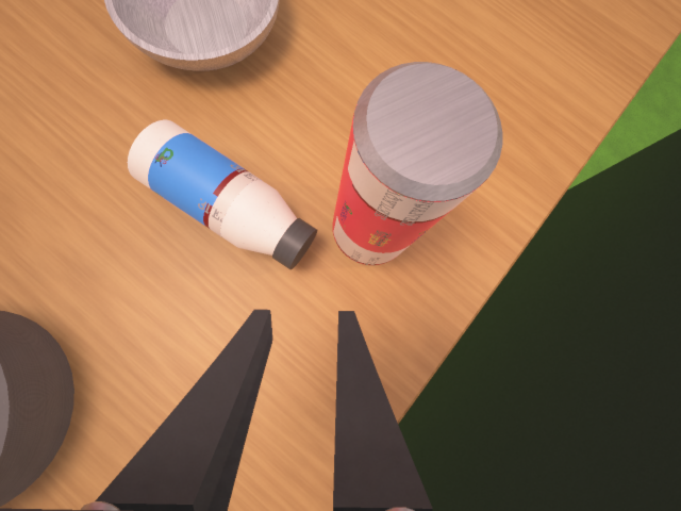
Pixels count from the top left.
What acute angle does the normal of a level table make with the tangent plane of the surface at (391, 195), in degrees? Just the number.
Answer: 1
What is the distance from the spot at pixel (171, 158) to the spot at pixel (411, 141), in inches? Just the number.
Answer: 5.9
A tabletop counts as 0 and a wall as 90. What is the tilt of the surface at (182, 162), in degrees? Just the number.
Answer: 1
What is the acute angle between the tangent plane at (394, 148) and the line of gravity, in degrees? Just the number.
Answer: 90
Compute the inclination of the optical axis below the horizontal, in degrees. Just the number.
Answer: 78
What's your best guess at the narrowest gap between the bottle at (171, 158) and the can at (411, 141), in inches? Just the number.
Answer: 0.4
